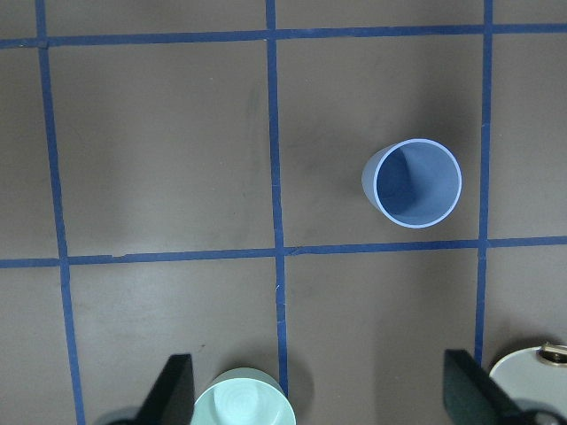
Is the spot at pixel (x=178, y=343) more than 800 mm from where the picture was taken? no
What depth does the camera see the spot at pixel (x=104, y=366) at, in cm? 48.2 cm
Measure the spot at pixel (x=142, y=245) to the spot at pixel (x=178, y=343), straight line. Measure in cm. 12.3 cm
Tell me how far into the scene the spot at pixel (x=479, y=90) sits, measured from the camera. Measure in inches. 17.8 in
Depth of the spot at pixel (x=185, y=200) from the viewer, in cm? 45.9 cm
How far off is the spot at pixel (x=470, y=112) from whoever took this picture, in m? 0.455 m
